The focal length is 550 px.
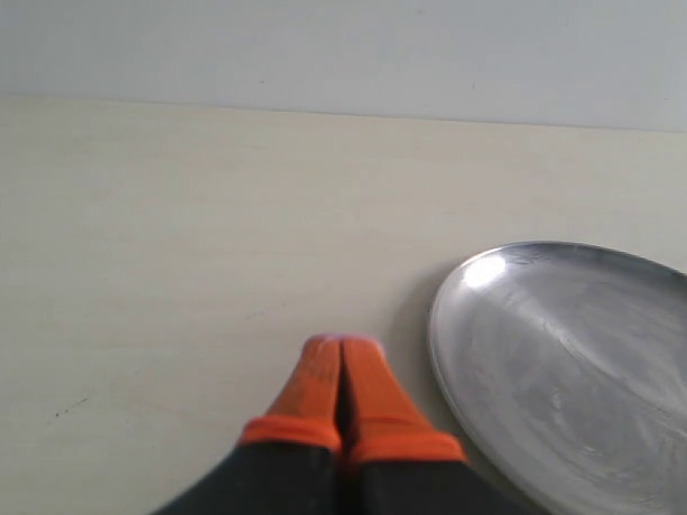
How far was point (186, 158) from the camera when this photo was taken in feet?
1.768

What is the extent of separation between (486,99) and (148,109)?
1.300 ft

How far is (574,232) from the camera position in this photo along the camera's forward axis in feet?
1.637

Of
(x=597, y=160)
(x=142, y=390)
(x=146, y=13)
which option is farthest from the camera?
(x=597, y=160)

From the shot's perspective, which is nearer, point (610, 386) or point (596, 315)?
point (610, 386)

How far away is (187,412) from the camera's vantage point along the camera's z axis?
313 mm

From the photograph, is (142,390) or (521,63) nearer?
(142,390)

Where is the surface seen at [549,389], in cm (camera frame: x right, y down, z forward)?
(12.9, 8.2, 35.2)

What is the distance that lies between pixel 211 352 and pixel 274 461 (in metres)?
0.288

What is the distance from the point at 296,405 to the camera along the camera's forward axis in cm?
8.8

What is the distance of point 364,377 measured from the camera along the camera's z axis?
9.9 cm

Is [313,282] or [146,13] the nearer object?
[313,282]

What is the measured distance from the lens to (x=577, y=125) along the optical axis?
693 mm

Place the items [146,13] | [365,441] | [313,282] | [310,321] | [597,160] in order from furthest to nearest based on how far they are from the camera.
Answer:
[597,160] → [146,13] → [313,282] → [310,321] → [365,441]

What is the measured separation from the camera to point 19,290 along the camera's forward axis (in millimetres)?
375

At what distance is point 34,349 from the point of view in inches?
13.27

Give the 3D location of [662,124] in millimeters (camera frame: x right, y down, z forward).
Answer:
(404, -169, 702)

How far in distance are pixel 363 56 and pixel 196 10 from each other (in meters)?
0.186

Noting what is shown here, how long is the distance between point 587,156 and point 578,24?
0.147 meters

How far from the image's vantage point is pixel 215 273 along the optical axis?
40.7 centimetres

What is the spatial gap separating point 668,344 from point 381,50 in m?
0.412

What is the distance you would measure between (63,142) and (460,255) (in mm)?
395

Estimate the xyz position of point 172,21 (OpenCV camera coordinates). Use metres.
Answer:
(-0.182, -0.250, 0.579)
